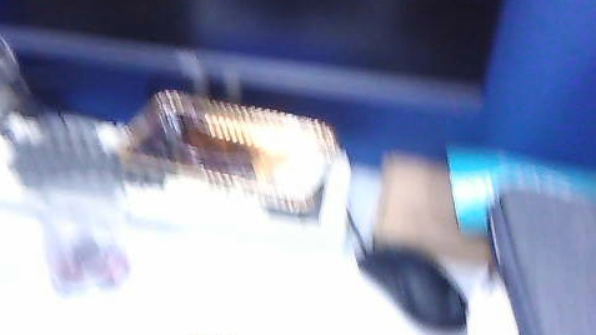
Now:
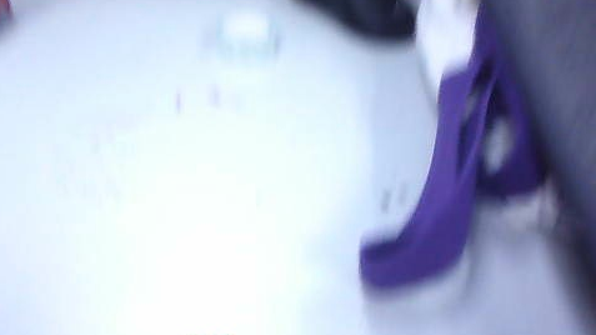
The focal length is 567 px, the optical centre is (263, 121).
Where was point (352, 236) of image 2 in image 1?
out of view
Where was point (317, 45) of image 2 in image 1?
[381, 330]
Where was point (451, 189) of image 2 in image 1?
out of view
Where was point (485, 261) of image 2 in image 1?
out of view
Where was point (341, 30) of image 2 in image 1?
[402, 314]
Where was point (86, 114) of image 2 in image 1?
out of view
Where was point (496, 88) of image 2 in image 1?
out of view
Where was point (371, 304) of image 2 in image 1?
out of view
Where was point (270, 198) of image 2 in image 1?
out of view
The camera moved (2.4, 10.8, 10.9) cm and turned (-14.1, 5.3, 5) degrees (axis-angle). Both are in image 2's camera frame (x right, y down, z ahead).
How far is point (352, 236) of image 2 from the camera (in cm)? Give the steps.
Same point in image 1: out of view, so can't triangulate
Depth: about 29.2 cm
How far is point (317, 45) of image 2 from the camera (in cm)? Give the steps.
Same point in image 1: (381, 330)
Lens distortion: small
With the camera's turn undone = (381, 330) rotated by (14.1, -5.3, -5) degrees = (333, 172)
Disparity in y = 172 - 45 = 127 px
Pixels from centre = 172 - 121 = 51 px
Depth = (focal length * move down - pixels from centre * move ahead) / disparity = (567 * 10.8 - 51 * 10.9) / 127 = (6123.6 - 555.9) / 127 = 5567.7 / 127 = 43.8 cm
